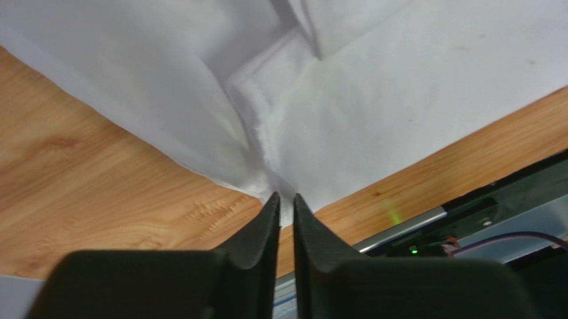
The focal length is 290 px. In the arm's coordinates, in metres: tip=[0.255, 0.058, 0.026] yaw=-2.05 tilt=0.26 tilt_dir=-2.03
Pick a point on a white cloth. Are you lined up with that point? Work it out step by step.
White cloth: pixel (322, 124)
Spot straight below the gripper: (277, 167)
Error right in the image: about 0.024 m
Error up in the image: about 0.027 m
Image right, in the arm's axes = (cos(yaw), sin(yaw)) = (cos(-2.05), sin(-2.05)) = (-0.461, -0.887)
Image up, in the arm's axes = (-sin(yaw), cos(yaw)) = (0.887, -0.461)
Move = error right * image right + error up * image up = 0.024 * (-0.461, -0.887) + 0.027 * (0.887, -0.461) = (0.013, -0.034) m
Target = tip + move = (0.255, 0.058) + (0.013, -0.034) = (0.268, 0.024) m
Length of the move = sqrt(0.013^2 + (-0.034)^2) = 0.036 m
Lined up (within 0.02 m)? 0.036 >= 0.02, so no
